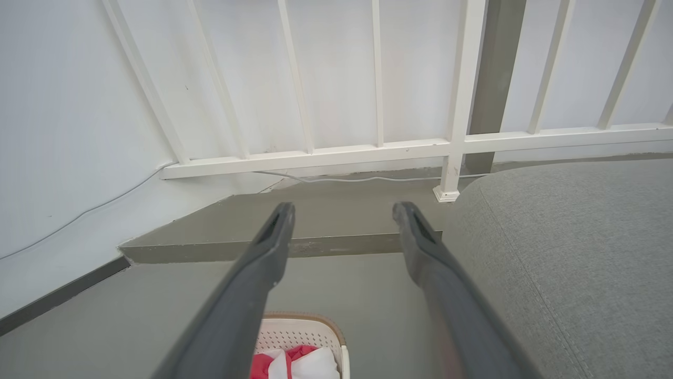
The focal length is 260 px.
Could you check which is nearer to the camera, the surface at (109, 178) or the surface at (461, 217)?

It's the surface at (461, 217).

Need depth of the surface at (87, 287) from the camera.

Maybe 0.75 m.

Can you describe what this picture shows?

Two dark gripper fingers point toward a grey floor with a raised ledge and a white railing, with a basket holding red and white fabric below and a grey upholstered piece on the right.

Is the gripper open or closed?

It is open.

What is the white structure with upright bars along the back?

A railing.

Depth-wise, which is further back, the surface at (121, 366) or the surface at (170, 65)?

The farther one is the surface at (170, 65).

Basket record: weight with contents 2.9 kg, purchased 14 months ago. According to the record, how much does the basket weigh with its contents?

The basket weighs 2.9 kg with its contents.

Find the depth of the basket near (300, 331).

About 0.47 m.

